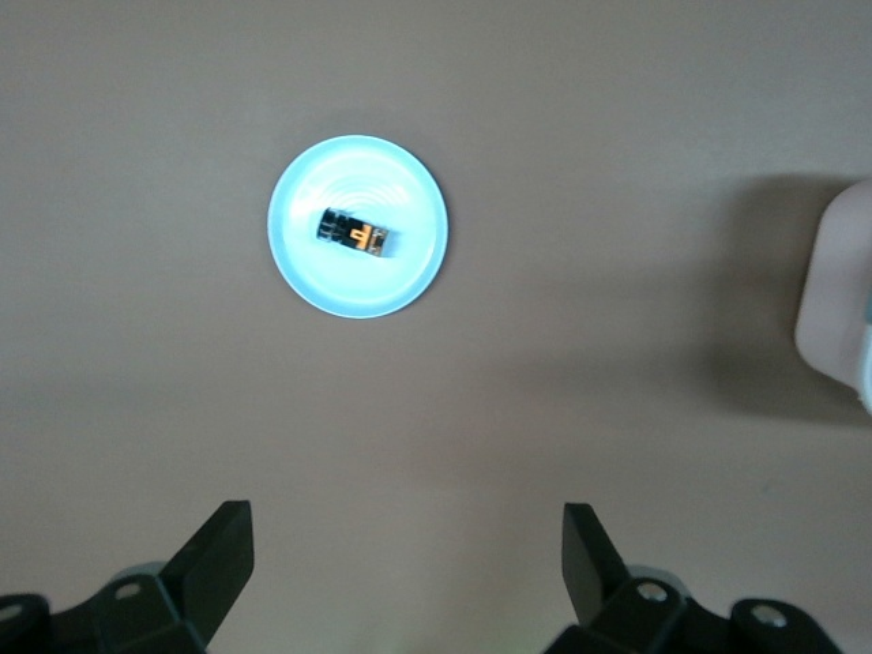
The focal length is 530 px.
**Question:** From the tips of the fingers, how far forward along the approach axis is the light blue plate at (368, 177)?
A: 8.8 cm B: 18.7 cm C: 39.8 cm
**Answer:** C

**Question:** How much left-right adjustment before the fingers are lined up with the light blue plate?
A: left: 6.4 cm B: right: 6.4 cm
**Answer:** A

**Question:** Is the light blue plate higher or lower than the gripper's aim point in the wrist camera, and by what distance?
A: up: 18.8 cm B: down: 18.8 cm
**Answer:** A

